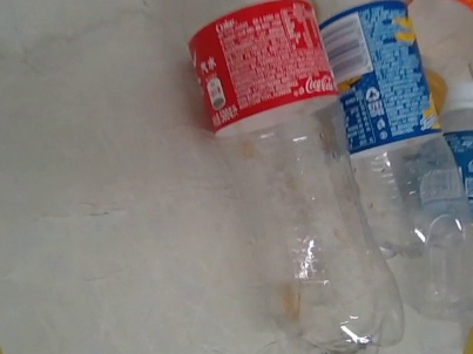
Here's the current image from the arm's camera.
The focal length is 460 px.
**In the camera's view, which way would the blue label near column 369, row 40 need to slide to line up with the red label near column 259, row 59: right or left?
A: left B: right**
A

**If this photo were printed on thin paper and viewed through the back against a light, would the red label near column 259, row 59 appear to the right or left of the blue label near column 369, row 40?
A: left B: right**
B

